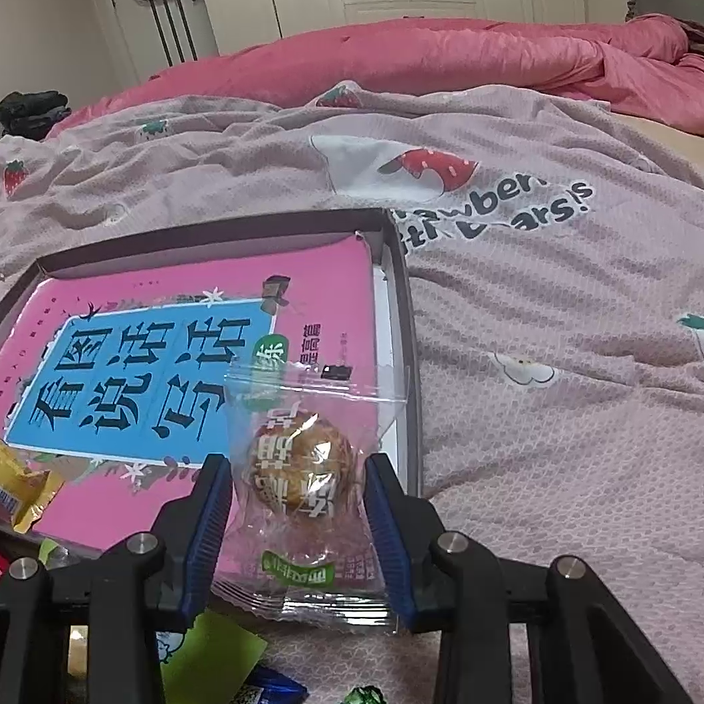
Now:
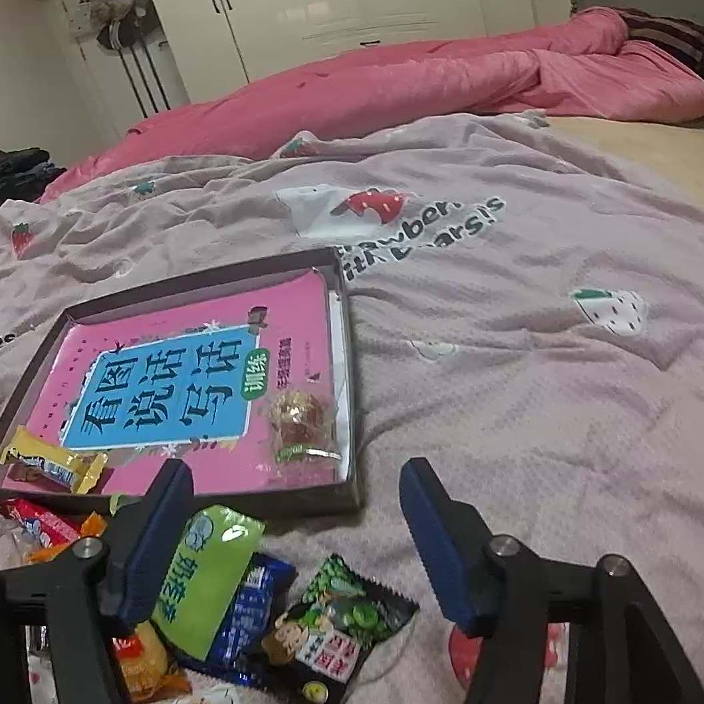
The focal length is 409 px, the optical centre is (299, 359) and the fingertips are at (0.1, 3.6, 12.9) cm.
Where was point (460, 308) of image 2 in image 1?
[549, 315]
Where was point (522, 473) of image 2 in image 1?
[638, 574]
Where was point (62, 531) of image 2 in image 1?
out of view
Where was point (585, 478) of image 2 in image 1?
[694, 577]
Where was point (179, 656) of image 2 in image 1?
out of view
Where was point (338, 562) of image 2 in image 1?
[373, 695]
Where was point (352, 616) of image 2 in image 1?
out of view
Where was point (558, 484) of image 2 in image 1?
[669, 586]
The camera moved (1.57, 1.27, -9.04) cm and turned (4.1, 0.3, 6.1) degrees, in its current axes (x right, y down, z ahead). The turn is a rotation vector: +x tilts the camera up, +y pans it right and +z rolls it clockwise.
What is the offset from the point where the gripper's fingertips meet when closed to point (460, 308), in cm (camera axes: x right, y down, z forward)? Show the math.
In image 1: (549, 315)
Lens distortion: too large to triangulate
Estimated depth ≈ 28.8 cm
Right of the camera ≈ 12.1 cm
Down from the camera ≈ -3.8 cm
From the fingertips = (right, down, depth) − fingertips = (12.1, -3.8, 28.8) − (0.1, 3.6, 12.9) = (12.0, -7.4, 15.9) cm
If I closed now, would that point be between the fingertips? no
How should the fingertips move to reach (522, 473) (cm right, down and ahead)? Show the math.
In image 1: (638, 574)
Lens distortion: too large to triangulate
Estimated depth ≈ 18.0 cm
Right of the camera ≈ 11.4 cm
Down from the camera ≈ 5.8 cm
From the fingertips = (right, down, depth) − fingertips = (11.4, 5.8, 18.0) − (0.1, 3.6, 12.9) = (11.3, 2.2, 5.1) cm
If I closed now, would that point be between the fingertips? no
